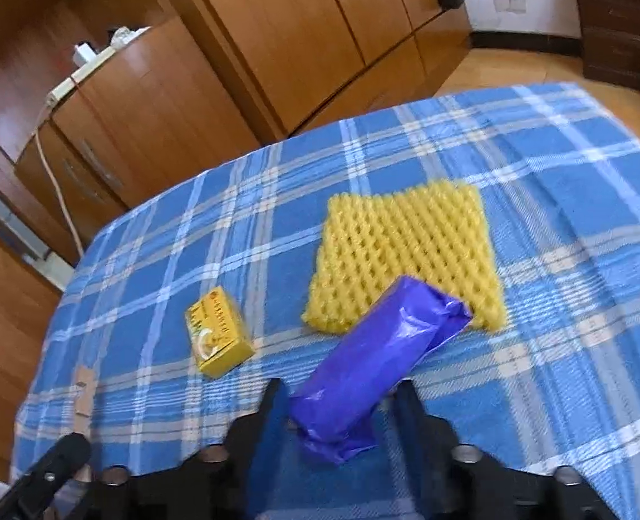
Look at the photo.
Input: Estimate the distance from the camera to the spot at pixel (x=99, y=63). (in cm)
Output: 52.6
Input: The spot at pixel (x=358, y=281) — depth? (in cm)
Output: 14.8
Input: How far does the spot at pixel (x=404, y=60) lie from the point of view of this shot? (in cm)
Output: 109.4
